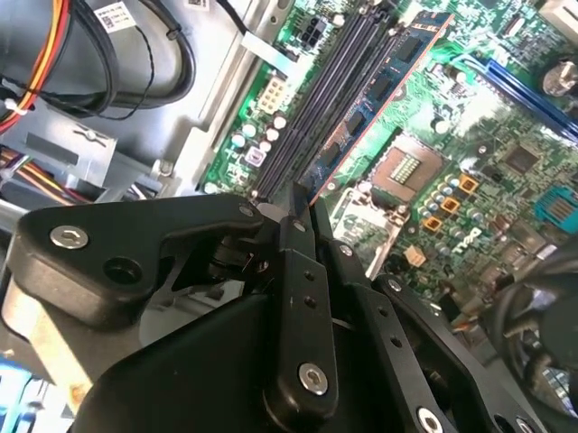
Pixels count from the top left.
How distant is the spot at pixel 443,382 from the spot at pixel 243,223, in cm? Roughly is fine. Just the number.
7

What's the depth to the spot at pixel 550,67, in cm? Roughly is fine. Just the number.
22

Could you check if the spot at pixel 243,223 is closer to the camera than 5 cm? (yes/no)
No.

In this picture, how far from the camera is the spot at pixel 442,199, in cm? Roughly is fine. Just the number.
25

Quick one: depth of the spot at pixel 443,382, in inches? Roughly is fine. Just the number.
4

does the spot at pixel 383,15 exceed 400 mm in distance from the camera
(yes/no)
No.

